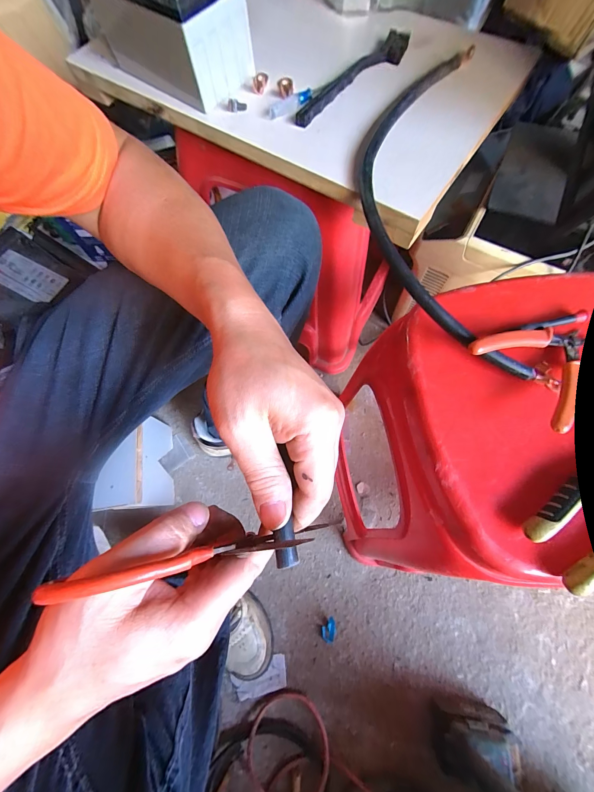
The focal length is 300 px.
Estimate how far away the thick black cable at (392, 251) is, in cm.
29.3
